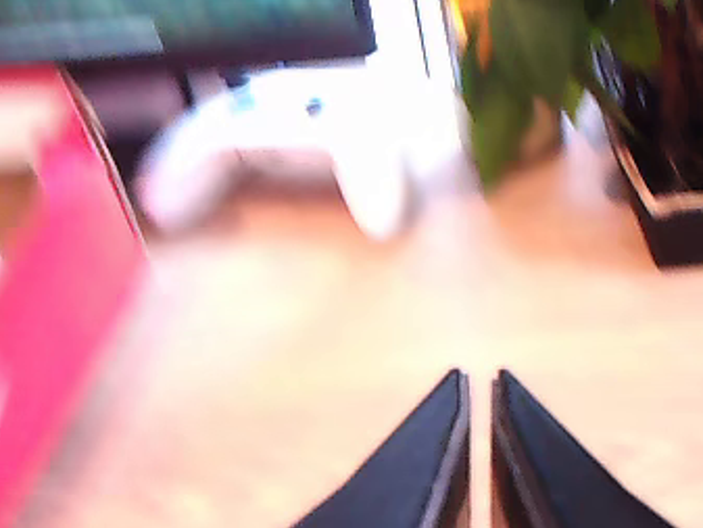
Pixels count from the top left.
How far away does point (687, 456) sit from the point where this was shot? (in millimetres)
357 millimetres
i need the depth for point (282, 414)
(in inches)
16.6 inches
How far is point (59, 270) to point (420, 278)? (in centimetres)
16.5 centimetres
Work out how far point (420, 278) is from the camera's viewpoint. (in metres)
0.474 metres
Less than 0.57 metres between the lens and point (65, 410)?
Yes
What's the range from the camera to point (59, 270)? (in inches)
16.9 inches
